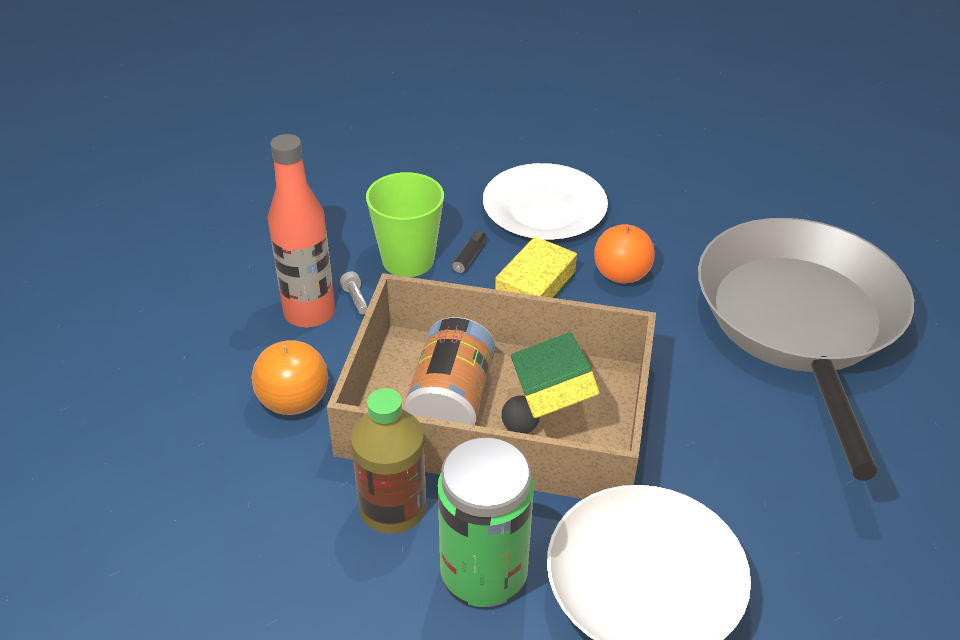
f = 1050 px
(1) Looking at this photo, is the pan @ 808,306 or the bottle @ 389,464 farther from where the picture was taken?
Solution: Farther: the pan
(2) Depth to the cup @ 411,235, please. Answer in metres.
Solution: Depth: 1.20 m.
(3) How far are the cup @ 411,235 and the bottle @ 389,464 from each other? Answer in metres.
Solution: Approximately 0.36 m.
